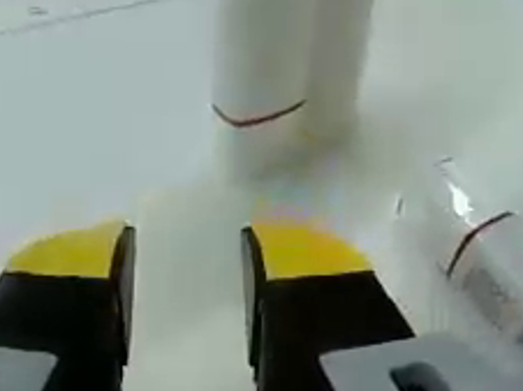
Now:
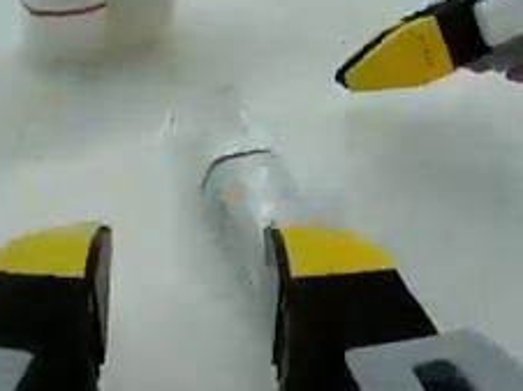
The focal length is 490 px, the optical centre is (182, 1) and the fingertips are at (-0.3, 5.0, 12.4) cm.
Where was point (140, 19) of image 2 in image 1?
[329, 108]
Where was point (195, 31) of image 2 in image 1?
[377, 107]
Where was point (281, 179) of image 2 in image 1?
out of view
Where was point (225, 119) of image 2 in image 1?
[453, 192]
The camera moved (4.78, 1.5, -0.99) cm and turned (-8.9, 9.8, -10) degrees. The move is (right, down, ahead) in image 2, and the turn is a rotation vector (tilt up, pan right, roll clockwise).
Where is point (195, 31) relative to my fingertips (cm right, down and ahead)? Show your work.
In image 1: (377, 107)
Lens distortion: too large to triangulate
Estimated depth ≈ 29.7 cm
Right of the camera = (x - centre x) · depth / focal length = (195 - 182) · 29.7 / 490 = 0.8 cm
Down from the camera = (y - centre y) · depth / focal length = (31 - 1) · 29.7 / 490 = 1.8 cm
From the fingertips = (right, down, depth) - fingertips = (0.8, 1.8, 29.7) - (-0.3, 5.0, 12.4) = (1.1, -3.2, 17.3) cm
If I closed now, would that point be between the fingertips? no
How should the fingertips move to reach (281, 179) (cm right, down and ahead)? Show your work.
In image 1: out of view, so can't triangulate
Estimated depth ≈ 16.9 cm
Right of the camera ≈ 3.6 cm
Down from the camera ≈ 6.5 cm
From the fingertips = (right, down, depth) - fingertips = (3.6, 6.5, 16.9) - (-0.3, 5.0, 12.4) = (3.9, 1.5, 4.5) cm
If I closed now, would that point be between the fingertips? no
